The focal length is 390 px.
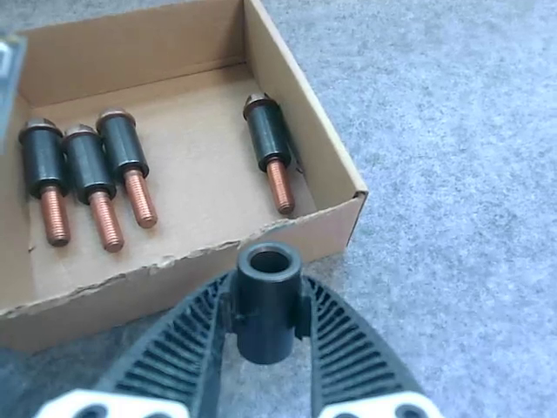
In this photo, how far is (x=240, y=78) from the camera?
10.12 inches

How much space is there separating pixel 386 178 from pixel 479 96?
0.097 m

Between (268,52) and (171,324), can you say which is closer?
(171,324)

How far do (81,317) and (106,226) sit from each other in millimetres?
50

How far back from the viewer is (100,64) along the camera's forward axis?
0.757 feet

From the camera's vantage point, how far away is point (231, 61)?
0.854 feet

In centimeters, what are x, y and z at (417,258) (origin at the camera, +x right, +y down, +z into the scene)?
(6.4, 2.4, 19.6)

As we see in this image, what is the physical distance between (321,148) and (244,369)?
0.103 metres

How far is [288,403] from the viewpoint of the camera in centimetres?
16.1

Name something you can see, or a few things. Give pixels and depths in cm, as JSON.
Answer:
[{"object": "black sleeve", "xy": [265, 305], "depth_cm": 11.3}, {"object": "grey table", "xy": [452, 131], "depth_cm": 24.1}, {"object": "cardboard box", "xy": [300, 131], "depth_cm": 20.0}]

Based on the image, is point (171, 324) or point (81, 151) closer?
point (171, 324)

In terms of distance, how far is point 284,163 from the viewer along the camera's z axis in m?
0.211

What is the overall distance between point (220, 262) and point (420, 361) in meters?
0.097

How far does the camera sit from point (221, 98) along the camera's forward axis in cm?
24.8

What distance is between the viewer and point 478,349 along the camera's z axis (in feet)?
0.571

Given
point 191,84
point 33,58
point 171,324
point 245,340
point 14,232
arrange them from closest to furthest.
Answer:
point 171,324, point 245,340, point 14,232, point 33,58, point 191,84

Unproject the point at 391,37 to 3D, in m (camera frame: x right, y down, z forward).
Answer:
(0.074, -0.125, 0.287)

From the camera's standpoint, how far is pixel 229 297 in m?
0.114
